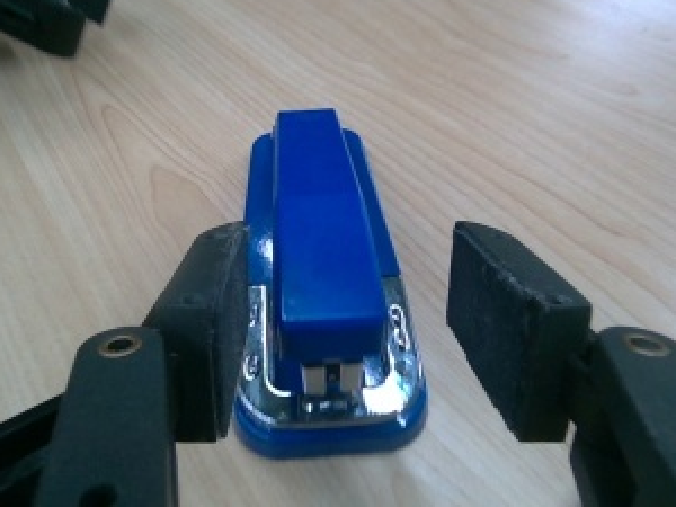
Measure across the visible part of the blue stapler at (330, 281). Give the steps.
Physical size ≈ 11.5 cm
Edge pixels: (330, 111), (330, 454)
Apparent size = 454 - 111 = 343 px
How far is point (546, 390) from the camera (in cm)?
7.4
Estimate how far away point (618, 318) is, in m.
0.167
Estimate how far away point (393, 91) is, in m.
0.255
